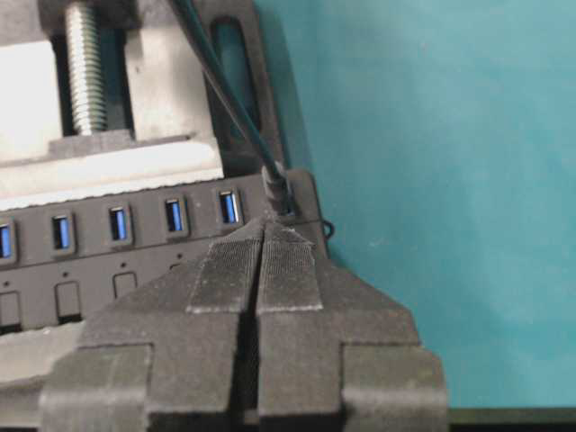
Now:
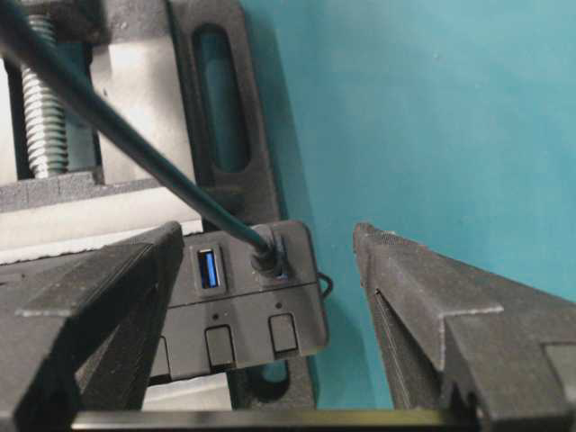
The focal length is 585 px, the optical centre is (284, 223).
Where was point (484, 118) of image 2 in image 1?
[466, 97]
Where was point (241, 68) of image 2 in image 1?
[253, 53]
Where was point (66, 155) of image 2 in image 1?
[105, 117]
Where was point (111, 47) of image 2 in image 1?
[142, 32]
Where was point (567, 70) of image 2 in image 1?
[538, 57]
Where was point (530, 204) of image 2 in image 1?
[507, 172]
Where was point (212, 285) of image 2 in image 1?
[231, 222]
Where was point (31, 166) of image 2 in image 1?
[76, 126]
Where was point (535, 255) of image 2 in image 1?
[511, 215]
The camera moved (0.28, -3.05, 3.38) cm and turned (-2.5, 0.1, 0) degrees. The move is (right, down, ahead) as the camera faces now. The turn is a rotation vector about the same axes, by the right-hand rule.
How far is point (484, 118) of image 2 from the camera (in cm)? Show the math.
In image 1: (466, 97)
Lens distortion: small
Corrected for the turn = (466, 97) rotated by (2.5, -0.1, 0) degrees = (467, 70)
Shift in y = 70 − 118 = -48 px
Pixels from centre = 70 − 223 = -153 px
Depth = (focal length × move down − pixels from centre × move ahead) ÷ shift = (585 × (-3.05) − (-153) × 3.38) ÷ (-48) = (-1784.25 − (-517.14)) ÷ (-48) = -1267.11 ÷ (-48) = 26.4 cm
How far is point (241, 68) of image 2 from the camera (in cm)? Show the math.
In image 1: (253, 53)
Lens distortion: small
Corrected for the turn = (253, 53) rotated by (2.5, -0.1, 0) degrees = (252, 25)
Shift in y = 25 − 68 = -43 px
Pixels from centre = 25 − 223 = -198 px
Depth = (focal length × move down − pixels from centre × move ahead) ÷ shift = (585 × (-3.05) − (-198) × 3.38) ÷ (-43) = (-1784.25 − (-669.24)) ÷ (-43) = -1115.01 ÷ (-43) = 25.9 cm
